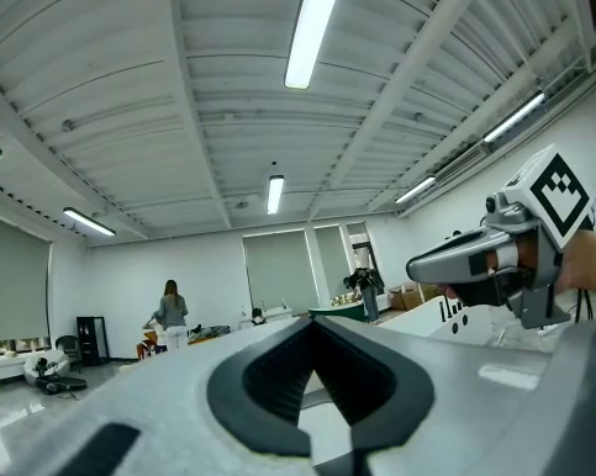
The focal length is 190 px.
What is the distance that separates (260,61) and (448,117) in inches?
103.76

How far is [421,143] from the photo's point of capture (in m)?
2.48

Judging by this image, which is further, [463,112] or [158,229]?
[158,229]

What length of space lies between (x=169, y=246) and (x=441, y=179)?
6.40 meters

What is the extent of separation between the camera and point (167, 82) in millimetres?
1063

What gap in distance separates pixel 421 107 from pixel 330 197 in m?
2.54

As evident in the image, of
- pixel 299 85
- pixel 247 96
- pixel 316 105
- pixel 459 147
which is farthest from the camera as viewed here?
pixel 459 147

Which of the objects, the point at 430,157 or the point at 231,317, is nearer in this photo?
the point at 430,157

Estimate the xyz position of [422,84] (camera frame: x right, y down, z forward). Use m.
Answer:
(1.363, -1.696, 1.409)

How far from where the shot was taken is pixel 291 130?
6.438 feet

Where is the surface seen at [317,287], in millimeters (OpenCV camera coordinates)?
(472, 1218, 4416)

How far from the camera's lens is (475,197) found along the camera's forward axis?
3.09 m

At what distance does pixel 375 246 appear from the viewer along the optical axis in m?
4.71

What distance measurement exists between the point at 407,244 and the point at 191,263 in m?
5.67

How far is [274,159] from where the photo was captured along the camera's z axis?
2435 mm

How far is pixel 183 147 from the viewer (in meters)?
1.83

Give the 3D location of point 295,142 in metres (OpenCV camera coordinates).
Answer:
(-0.040, -1.208, 2.170)

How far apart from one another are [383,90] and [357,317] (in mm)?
3852

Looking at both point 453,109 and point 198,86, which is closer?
point 198,86

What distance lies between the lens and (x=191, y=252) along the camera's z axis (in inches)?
156.96

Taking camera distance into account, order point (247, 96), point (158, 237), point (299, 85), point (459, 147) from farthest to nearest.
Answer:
point (158, 237), point (459, 147), point (247, 96), point (299, 85)

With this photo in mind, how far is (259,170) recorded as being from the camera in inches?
102.41

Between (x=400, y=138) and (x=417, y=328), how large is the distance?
8.344ft
